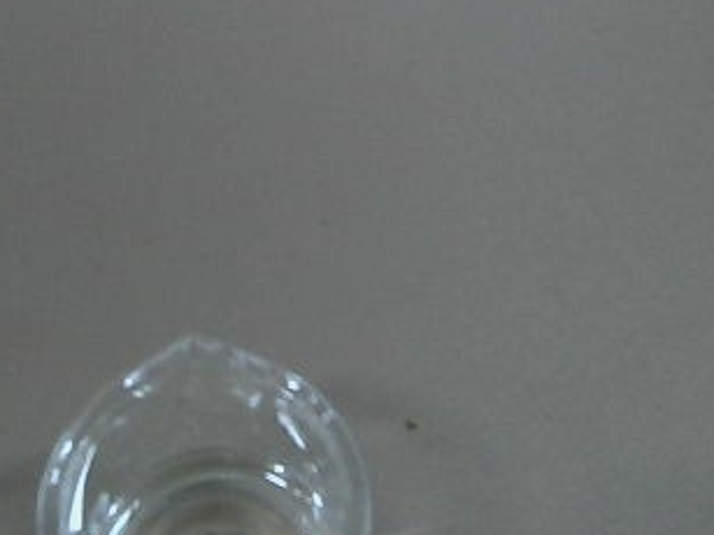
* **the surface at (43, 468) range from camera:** 23 centimetres
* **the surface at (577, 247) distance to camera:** 26 centimetres
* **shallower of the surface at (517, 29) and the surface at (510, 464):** The surface at (510, 464)
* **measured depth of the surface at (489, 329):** 25 centimetres
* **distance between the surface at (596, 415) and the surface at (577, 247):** 4 centimetres
